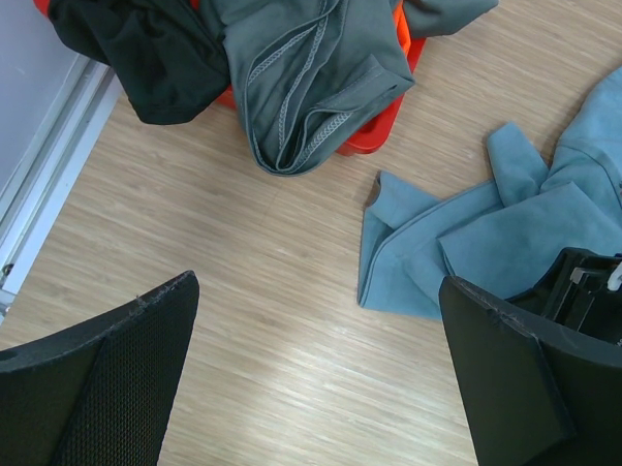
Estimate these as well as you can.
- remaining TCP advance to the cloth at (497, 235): 6.2 in.
